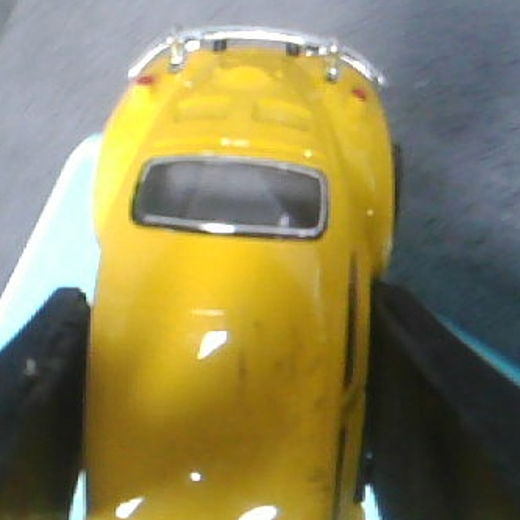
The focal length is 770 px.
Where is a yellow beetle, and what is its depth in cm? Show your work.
Location: (245, 194)
Opposite edges: (95, 294), (368, 308)
Apparent size = sqrt((368 - 95)**2 + (308 - 294)**2) = 273 px
True size ~ 3.5 cm
Depth = focal length * true size / apparent size = 770 * 3.5 / 273 = 9.9 cm
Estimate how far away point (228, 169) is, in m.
0.096
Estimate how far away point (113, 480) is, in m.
0.092
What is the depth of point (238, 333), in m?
0.090
